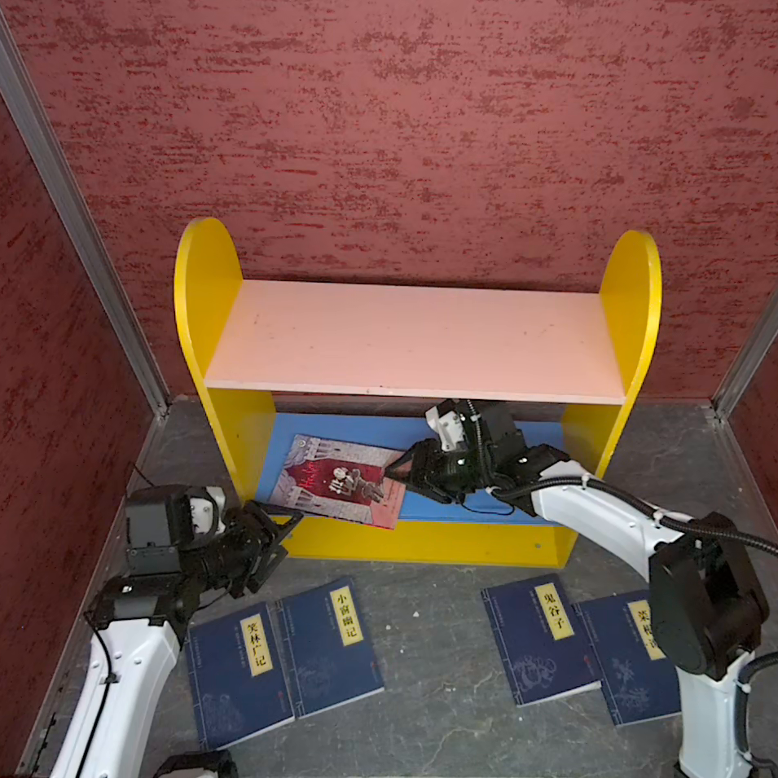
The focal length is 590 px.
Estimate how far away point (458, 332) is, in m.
0.746
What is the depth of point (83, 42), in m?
0.774
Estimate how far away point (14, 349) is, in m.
0.823
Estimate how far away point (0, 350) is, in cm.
79.1
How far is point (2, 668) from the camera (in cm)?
80.1
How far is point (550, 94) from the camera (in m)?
0.806
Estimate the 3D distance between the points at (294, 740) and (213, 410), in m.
0.467
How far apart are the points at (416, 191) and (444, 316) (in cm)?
27.5
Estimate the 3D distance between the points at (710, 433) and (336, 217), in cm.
83.9
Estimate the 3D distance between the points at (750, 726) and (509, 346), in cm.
64.1
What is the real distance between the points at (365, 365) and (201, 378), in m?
0.190
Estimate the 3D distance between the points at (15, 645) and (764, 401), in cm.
133.8
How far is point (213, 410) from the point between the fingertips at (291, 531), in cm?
19.1
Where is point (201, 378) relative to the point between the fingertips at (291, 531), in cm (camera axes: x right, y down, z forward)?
-7.9, -19.1, -11.3
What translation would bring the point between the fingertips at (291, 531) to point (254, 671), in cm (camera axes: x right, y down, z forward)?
-6.9, 21.5, 7.2
